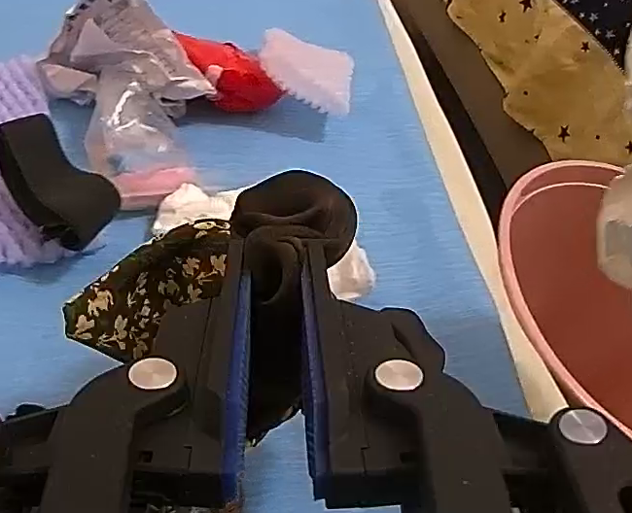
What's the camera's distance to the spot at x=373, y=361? 8.9 centimetres or so.
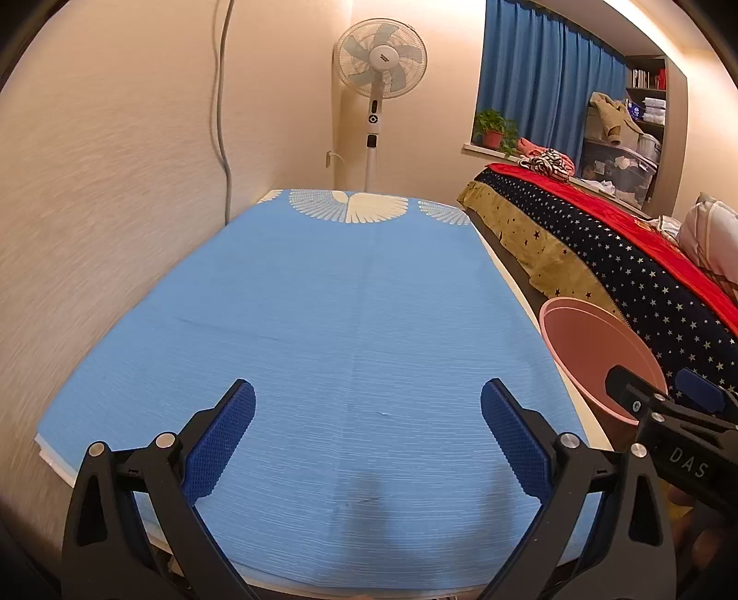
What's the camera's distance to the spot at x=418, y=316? 29.2 centimetres or so.
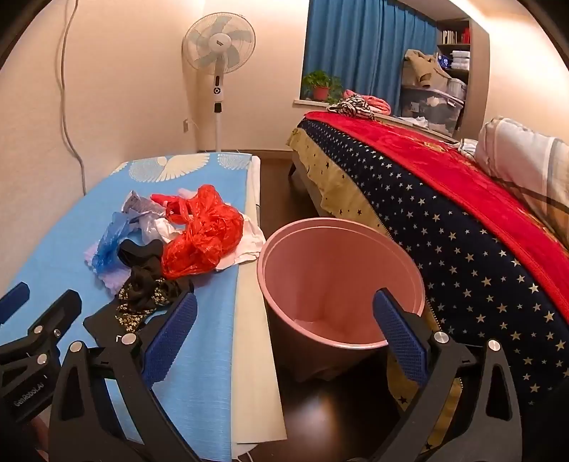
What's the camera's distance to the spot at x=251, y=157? 59.0 centimetres or so.
